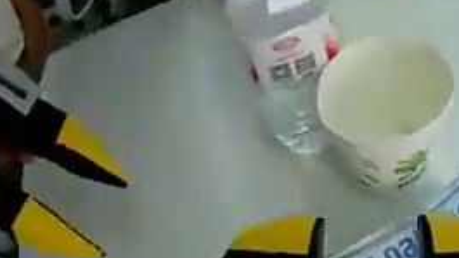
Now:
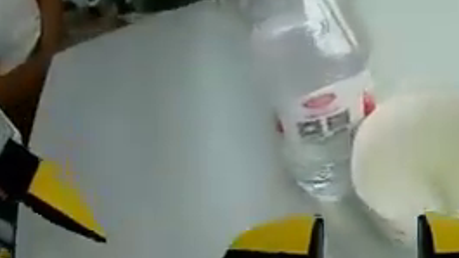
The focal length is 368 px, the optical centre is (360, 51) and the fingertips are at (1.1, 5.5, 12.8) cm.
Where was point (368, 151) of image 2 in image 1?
[333, 92]
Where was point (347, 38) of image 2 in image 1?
out of view
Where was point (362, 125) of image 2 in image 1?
[327, 68]
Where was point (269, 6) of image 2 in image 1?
out of view
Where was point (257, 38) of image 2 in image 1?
out of view
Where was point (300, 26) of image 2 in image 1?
out of view
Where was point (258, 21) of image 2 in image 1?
out of view
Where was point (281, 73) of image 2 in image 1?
[252, 22]
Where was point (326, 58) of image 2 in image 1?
[289, 7]
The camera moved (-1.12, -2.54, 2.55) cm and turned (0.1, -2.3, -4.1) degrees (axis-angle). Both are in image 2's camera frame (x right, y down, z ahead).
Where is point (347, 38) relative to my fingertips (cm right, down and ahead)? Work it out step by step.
In image 1: out of view, so can't triangulate
Depth by eye ~ 14.6 cm
Right of the camera = (x - centre x) * depth / focal length = (347 - 360) * 14.6 / 368 = -0.5 cm
Down from the camera = (y - centre y) * depth / focal length = (38 - 51) * 14.6 / 368 = -0.5 cm
Offset = (right, down, depth) - fingertips = (-0.5, -0.5, 14.6) - (1.1, 5.5, 12.8) = (-1.6, -6.0, 1.8) cm
Between the fingers? no
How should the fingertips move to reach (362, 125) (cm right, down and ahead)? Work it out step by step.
In image 1: (327, 68)
Lens distortion: small
Corrected for the turn = (327, 68) rotated by (-0.1, 2.3, 4.1) degrees = (341, 67)
Parallax in y = 67 - 125 = -58 px
Pixels from centre = 67 - 51 = 16 px
Depth = (focal length * move down - pixels from centre * move ahead) / parallax = (368 * (-2.54) - 16 * 2.55) / (-58) = (-934.72 - 40.8) / (-58) = -975.52 / (-58) = 16.8 cm
Right of the camera = (x - centre x) * depth / focal length = (362 - 360) * 16.8 / 368 = 0.1 cm
Down from the camera = (y - centre y) * depth / focal length = (125 - 51) * 16.8 / 368 = 3.4 cm
Offset = (right, down, depth) - fingertips = (0.1, 3.4, 16.8) - (1.1, 5.5, 12.8) = (-1.0, -2.1, 4.0) cm
Between the fingers? no
